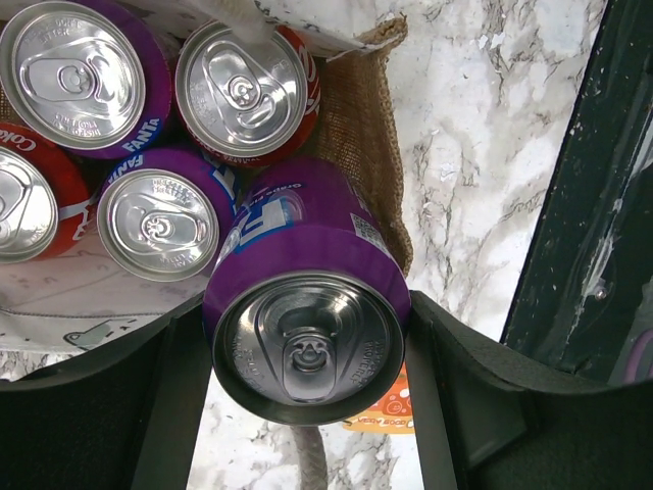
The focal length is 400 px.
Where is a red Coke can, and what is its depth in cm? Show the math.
Position in the image: (248, 97)
Edges: (175, 91), (318, 100)
Apparent size = sqrt((318 - 175)^2 + (100 - 91)^2) = 143 px
True size ≈ 5.9 cm
Distance from the camera = focal length * true size / apparent size = 400 * 5.9 / 143 = 16.5 cm
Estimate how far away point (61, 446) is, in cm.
6.1
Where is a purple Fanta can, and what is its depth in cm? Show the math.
Position in the image: (307, 298)
Edges: (211, 278), (409, 306)
Apparent size = sqrt((409 - 211)^2 + (306 - 278)^2) = 200 px
True size ≈ 5.9 cm
Distance from the camera = focal length * true size / apparent size = 400 * 5.9 / 200 = 11.8 cm
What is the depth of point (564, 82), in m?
0.293
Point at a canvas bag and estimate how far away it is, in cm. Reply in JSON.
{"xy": [68, 303], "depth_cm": 18.8}
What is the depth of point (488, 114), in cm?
29.5
